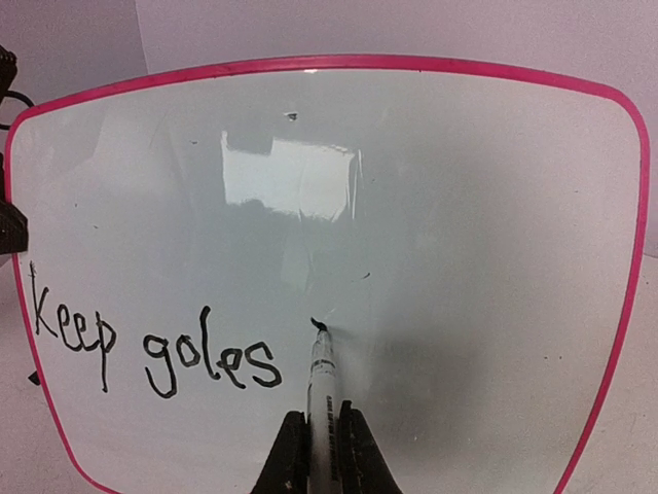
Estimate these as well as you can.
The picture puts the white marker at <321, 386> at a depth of 4 inches.
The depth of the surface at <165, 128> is 5 inches.
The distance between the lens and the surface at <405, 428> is 6 inches.
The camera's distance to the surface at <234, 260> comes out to 6 inches.
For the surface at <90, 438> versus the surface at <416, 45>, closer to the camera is the surface at <90, 438>.
